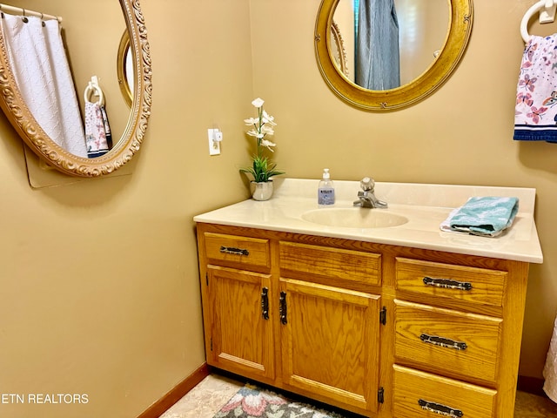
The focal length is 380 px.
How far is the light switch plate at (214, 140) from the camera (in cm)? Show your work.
Edges: (214, 128), (215, 155)
Physical span ≈ 13.1 cm
Apparent span = sqrt((215 - 214)^2 + (155 - 128)^2) = 27 px
Distance = focal length * physical span / apparent span = 380 * 13.1 / 27 = 184.4 cm
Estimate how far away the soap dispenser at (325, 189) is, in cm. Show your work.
Edges: (325, 168), (326, 205)
Physical span ≈ 18.2 cm
Apparent span = sqrt((326 - 325)^2 + (205 - 168)^2) = 37 px
Distance = focal length * physical span / apparent span = 380 * 18.2 / 37 = 186.9 cm
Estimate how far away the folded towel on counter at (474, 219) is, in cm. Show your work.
Edges: (440, 227), (518, 200)
Physical span ≈ 28.8 cm
Apparent span = sqrt((518 - 440)^2 + (227 - 200)^2) = 83 px
Distance = focal length * physical span / apparent span = 380 * 28.8 / 83 = 131.9 cm
